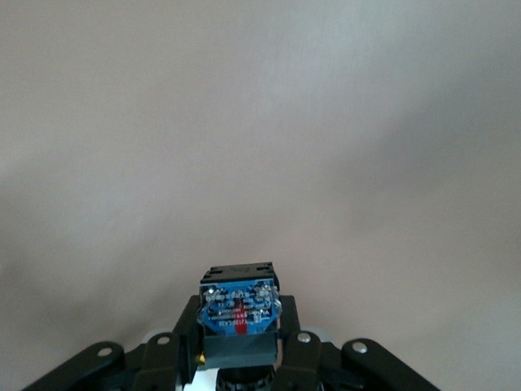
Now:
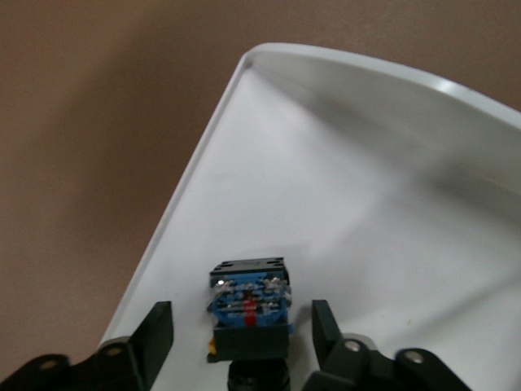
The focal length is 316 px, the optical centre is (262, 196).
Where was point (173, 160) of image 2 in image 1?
[131, 324]
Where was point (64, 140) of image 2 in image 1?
[51, 303]
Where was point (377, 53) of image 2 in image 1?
hidden
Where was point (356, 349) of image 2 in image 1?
on the gripper
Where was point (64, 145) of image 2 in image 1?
[51, 306]
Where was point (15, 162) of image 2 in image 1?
[12, 314]
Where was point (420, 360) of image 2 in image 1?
on the gripper
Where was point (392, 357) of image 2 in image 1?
on the gripper
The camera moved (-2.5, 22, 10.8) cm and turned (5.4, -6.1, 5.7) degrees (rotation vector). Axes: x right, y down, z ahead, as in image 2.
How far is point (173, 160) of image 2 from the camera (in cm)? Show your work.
In image 1: (131, 324)
Lens distortion: small
Without the rotation = (131, 324) rotated by (-5.4, 6.1, -5.7) degrees = (179, 366)
Disparity in y = 366 - 160 = 206 px
Pixels from centre = 366 - 196 = 170 px
Depth = (focal length * move down - pixels from centre * move ahead) / disparity = (316 * 22 - 170 * 10.8) / 206 = (6952 - 1836) / 206 = 5116 / 206 = 24.8 cm
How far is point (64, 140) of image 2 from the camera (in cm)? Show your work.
In image 1: (51, 303)
Lens distortion: small
Without the rotation = (51, 303) rotated by (-5.4, 6.1, -5.7) degrees = (102, 348)
Disparity in y = 348 - 140 = 208 px
Pixels from centre = 348 - 196 = 152 px
Depth = (focal length * move down - pixels from centre * move ahead) / disparity = (316 * 22 - 152 * 10.8) / 208 = (6952 - 1641.6) / 208 = 5310.4 / 208 = 25.5 cm
